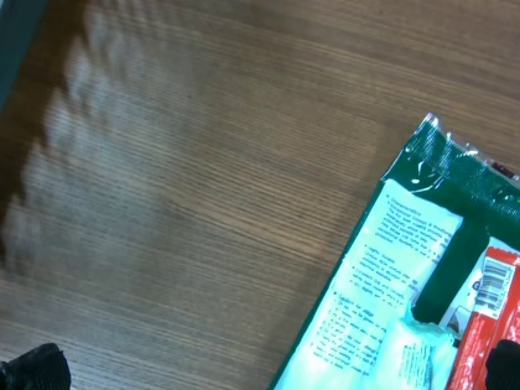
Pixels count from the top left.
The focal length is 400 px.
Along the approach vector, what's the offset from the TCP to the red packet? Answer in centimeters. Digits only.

12.1

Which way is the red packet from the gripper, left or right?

right

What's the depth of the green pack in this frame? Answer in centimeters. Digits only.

25.0

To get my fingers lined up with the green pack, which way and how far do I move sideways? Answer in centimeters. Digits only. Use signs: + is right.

10.9

